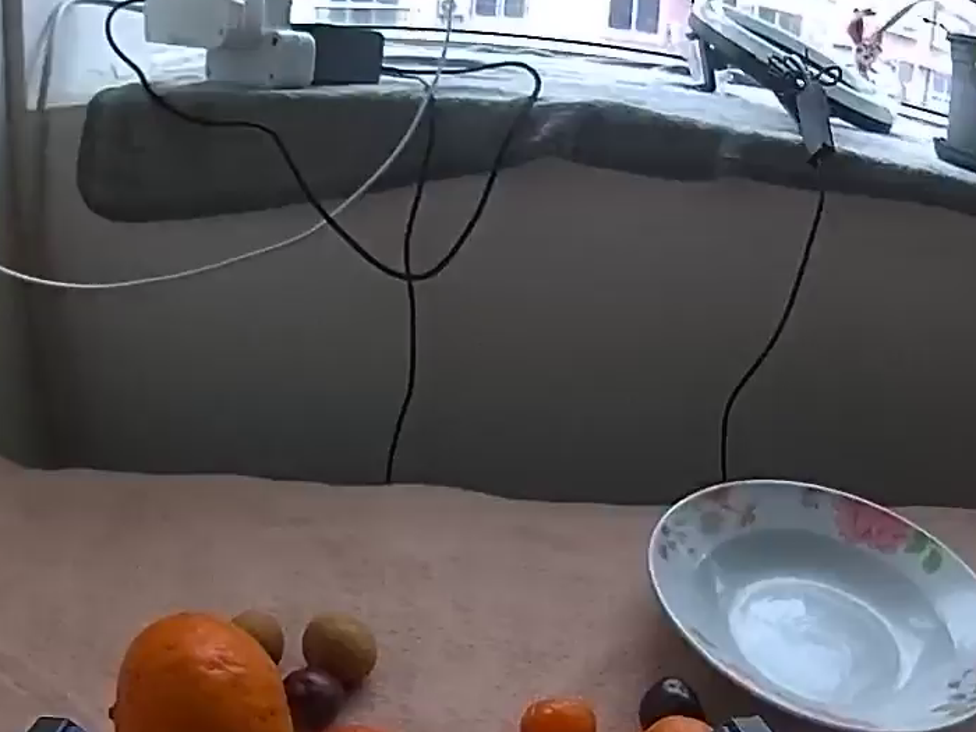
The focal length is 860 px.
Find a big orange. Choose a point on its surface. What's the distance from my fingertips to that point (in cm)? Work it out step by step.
Where the fingertips would meet: pixel (398, 717), depth ≈ 13.1 cm
Big orange: pixel (202, 721), depth ≈ 24.3 cm
Forward = object depth − fingertip depth = 24.3 − 13.1 = 11.2 cm
Right of the fingertips ≈ -5.8 cm
Down from the fingertips ≈ 3.2 cm
Straight-line distance = √(forward² + right² + down²) = √(11.2² + (-5.8)² + 3.2²) = 13.0 cm
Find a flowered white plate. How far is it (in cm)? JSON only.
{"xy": [814, 596], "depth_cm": 38.1}
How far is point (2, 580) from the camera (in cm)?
37.3
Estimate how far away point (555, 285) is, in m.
0.536
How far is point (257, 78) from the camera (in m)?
0.510
